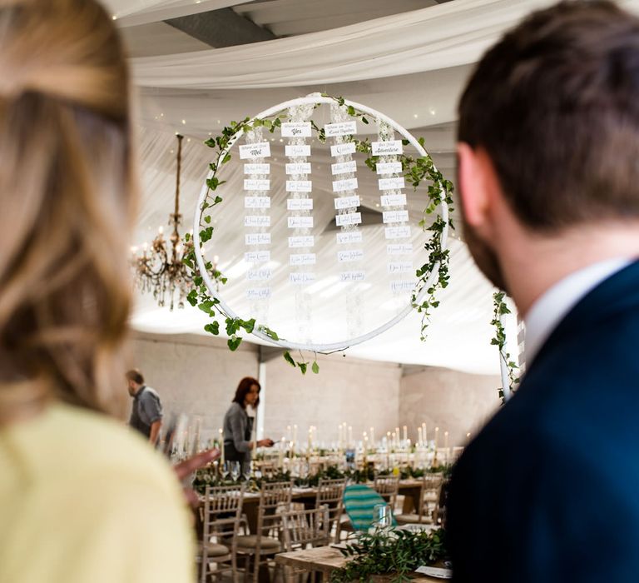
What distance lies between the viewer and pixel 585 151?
0.80 m

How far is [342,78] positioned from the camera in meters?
4.04

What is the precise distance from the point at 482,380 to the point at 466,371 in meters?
0.79

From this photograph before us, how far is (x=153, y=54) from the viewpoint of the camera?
213 inches

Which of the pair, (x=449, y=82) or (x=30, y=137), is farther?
(x=449, y=82)

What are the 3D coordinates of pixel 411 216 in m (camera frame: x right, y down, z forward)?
(0.68, -0.56, 5.96)

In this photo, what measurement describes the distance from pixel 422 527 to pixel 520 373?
4.06 ft

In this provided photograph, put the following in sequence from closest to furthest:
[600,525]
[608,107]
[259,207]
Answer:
[600,525], [608,107], [259,207]

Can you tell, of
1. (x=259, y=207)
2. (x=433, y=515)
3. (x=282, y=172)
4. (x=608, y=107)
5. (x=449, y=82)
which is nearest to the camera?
(x=608, y=107)

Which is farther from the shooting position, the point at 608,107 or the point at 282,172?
the point at 282,172

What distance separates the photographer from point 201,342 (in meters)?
14.8

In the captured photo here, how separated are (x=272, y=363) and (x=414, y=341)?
3.62 m

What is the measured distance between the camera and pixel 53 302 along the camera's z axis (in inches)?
22.6

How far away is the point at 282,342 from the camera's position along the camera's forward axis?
309 centimetres

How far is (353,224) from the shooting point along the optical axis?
10.7 ft

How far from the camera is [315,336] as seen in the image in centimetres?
1198

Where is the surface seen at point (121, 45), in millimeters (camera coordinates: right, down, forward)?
(-158, -196, 645)

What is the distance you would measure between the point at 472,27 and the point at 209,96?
6.05 ft

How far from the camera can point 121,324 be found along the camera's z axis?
24.1 inches

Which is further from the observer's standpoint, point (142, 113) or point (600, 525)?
point (142, 113)

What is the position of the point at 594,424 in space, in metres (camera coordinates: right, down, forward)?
(0.22, 0.11, 0.66)

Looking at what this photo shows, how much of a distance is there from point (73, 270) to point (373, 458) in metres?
11.0

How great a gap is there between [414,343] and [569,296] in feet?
42.8
